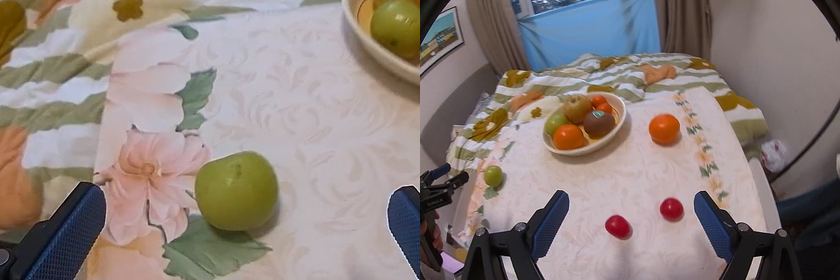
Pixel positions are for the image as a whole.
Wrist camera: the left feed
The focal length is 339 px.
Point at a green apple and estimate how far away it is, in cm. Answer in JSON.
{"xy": [237, 191], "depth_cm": 18.9}
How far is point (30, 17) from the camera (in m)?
0.716
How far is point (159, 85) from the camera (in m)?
0.304
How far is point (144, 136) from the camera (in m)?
0.268
